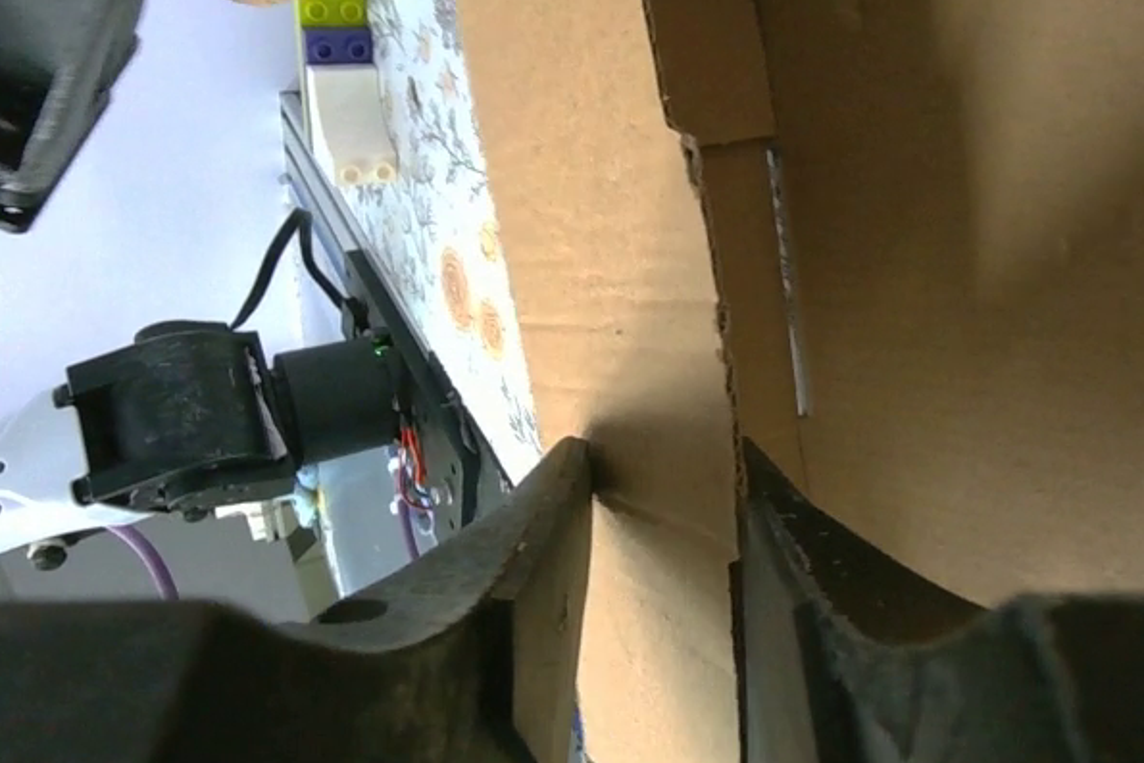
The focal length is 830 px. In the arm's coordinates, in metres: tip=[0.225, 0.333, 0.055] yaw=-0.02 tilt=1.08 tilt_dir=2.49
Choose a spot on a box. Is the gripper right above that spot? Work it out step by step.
Box: at (1100, 371)
Spot straight below the gripper: (855, 393)
Gap right in the picture ≈ 0.050 m
Gap up in the picture ≈ 0.019 m
Picture right, in the arm's axes = (cos(yaw), sin(yaw)) = (cos(-0.02), sin(-0.02)) = (1.000, -0.020)
Picture up, in the arm's axes = (-sin(yaw), cos(yaw)) = (0.020, 1.000)
Move = gap right × picture right + gap up × picture up = 0.050 × (1.000, -0.020) + 0.019 × (0.020, 1.000) = (0.050, 0.018) m
New position = tip + move = (0.225, 0.333) + (0.050, 0.018) = (0.275, 0.351) m
Distance to move = √(0.050² + 0.018²) = 0.053 m
Lined up (within 0.02 m)? 0.053 ≥ 0.02, so no
